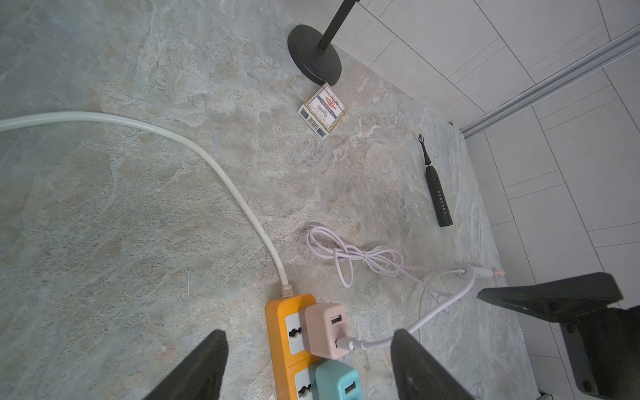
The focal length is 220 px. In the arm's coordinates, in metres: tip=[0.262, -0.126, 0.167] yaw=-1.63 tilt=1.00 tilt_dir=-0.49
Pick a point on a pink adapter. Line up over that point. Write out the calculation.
Pink adapter: at (325, 329)
Where the gripper would land: (225, 323)
Offset right in the picture ≈ 0.075 m
Offset up in the picture ≈ -0.005 m
Picture right, in the arm's axes = (cos(yaw), sin(yaw)) = (cos(-1.63), sin(-1.63)) = (-0.059, -0.998)
Picture up, in the arm's axes = (-sin(yaw), cos(yaw)) = (0.998, -0.059)
Move = offset right * picture right + offset up * picture up = 0.075 * (-0.059, -0.998) + (-0.005) * (0.998, -0.059) = (-0.009, -0.075) m
New position = tip + move = (0.262, -0.126) + (-0.009, -0.075) = (0.253, -0.201) m
Distance to move = sqrt((-0.009)^2 + (-0.075)^2) = 0.076 m
Already lined up (within 0.02 m)? 0.076 >= 0.02, so no
